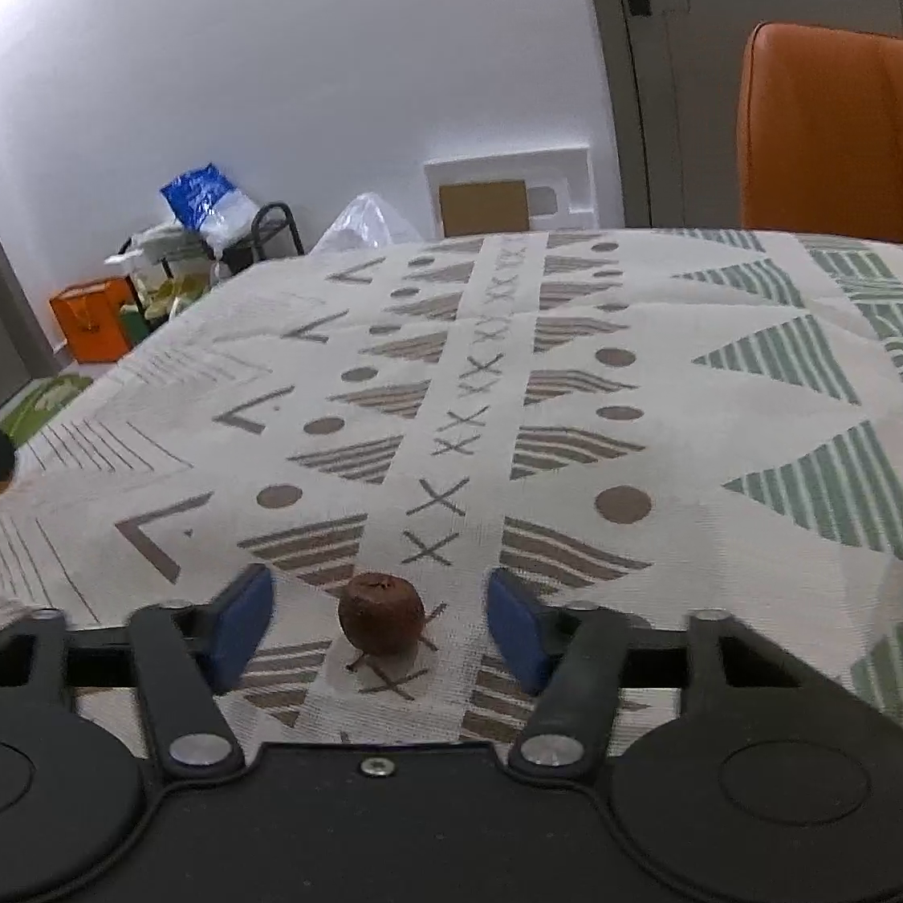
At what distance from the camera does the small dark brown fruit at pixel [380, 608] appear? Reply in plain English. The small dark brown fruit at pixel [380, 608] lies at roughly 16.2 centimetres from the camera.
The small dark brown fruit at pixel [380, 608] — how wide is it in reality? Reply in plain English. The small dark brown fruit at pixel [380, 608] is approximately 2.5 centimetres in width.
